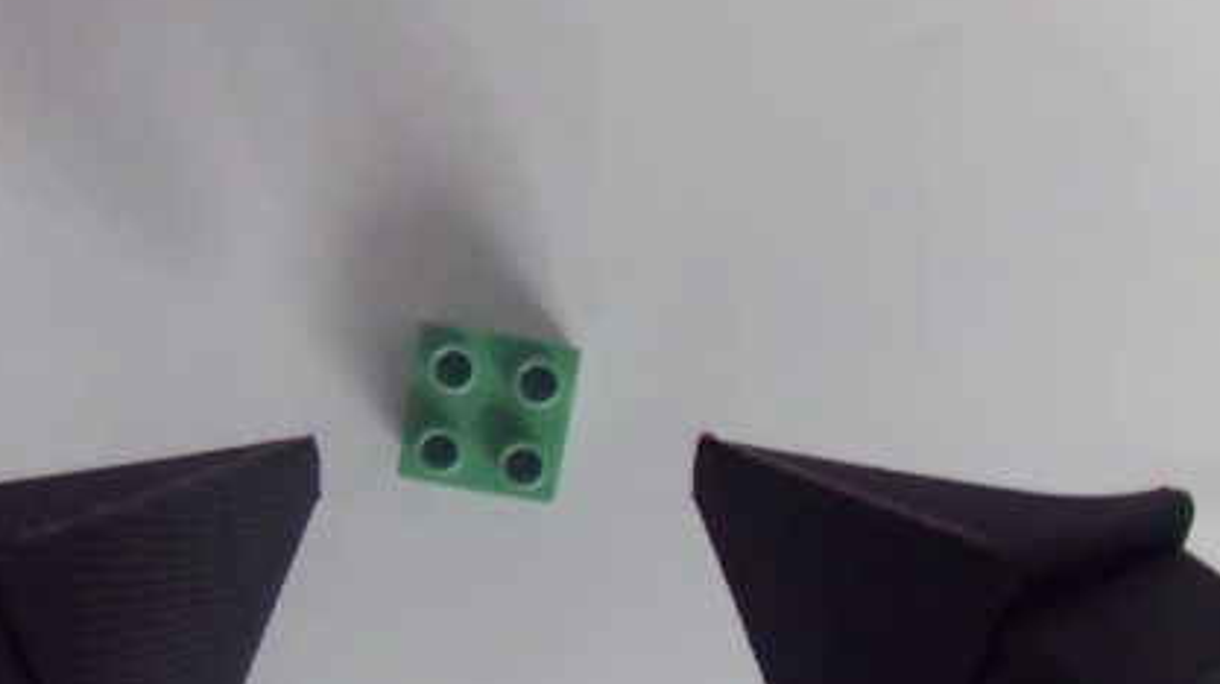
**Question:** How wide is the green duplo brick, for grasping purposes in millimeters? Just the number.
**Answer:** 31

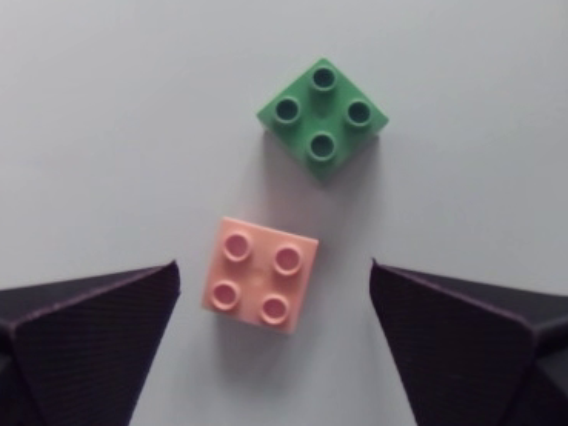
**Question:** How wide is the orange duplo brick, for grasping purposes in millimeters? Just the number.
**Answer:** 30

